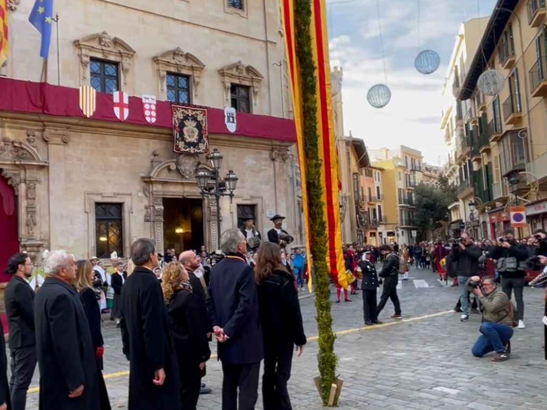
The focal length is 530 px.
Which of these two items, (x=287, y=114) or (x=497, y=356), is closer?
(x=497, y=356)

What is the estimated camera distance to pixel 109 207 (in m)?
18.1

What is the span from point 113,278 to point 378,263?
93.4 ft

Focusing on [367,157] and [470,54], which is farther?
[367,157]

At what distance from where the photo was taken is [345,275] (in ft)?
21.0

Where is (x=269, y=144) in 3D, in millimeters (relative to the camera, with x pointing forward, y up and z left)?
(23056, 2611, 239)

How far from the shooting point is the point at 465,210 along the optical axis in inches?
2135

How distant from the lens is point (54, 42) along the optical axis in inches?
676

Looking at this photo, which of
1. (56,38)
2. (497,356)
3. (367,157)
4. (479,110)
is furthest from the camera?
(367,157)

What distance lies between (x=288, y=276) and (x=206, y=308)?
908mm

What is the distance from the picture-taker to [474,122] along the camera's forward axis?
4201 cm

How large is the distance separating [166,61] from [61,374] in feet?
59.0

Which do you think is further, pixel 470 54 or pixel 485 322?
pixel 470 54

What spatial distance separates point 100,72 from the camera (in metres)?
18.6

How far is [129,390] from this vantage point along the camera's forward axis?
14.4 feet

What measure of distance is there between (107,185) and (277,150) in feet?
26.9

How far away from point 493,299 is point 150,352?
627cm

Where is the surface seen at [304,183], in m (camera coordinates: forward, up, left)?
(6.27, 0.25, -0.35)

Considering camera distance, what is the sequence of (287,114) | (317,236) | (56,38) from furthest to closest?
(287,114) > (56,38) > (317,236)

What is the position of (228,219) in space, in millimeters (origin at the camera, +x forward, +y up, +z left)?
(21355, -581, 1849)

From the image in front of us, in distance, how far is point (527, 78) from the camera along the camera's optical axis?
27.2m

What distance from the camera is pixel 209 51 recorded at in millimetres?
22016

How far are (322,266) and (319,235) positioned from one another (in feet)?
1.21
